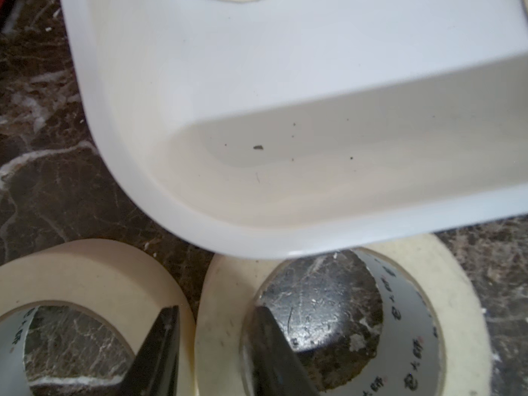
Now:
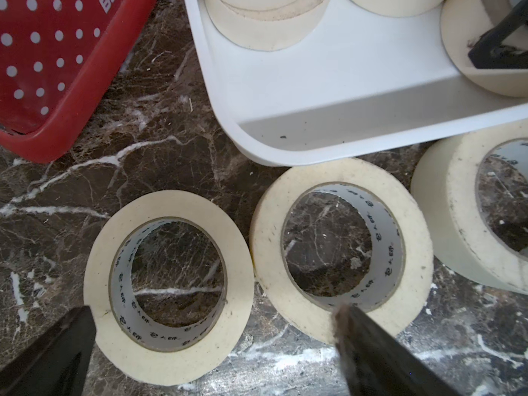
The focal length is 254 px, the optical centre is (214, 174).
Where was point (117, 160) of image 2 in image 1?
[1, 179]
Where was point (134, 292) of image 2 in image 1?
[30, 382]
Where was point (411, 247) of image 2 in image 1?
[456, 359]
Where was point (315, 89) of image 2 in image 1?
[313, 69]
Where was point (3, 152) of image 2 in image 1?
out of view
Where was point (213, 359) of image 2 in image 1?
out of view
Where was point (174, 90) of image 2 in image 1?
hidden
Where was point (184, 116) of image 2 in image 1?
hidden
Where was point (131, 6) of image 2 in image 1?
out of view
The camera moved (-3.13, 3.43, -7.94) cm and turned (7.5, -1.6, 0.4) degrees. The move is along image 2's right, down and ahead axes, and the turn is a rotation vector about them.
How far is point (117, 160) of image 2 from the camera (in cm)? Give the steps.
Same point in image 1: (1, 179)
Lens distortion: small
Corrected for the turn = (1, 179) rotated by (-7.5, 1.6, -0.4) degrees = (11, 214)
Disparity in x = 11 - 117 = -106 px
Pixels from centre = 11 - 214 = -203 px
Depth = (focal length * move right - pixels from centre * move ahead) / disparity = (254 * (-3.13) - (-203) * (-7.94)) / (-106) = (-795.02 - 1611.82) / (-106) = -2406.84 / (-106) = 22.7 cm
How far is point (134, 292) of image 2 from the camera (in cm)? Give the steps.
Same point in image 1: (30, 382)
Lens distortion: small, but non-square pixels can throw off triangulation
Depth by eye ≈ 20.4 cm
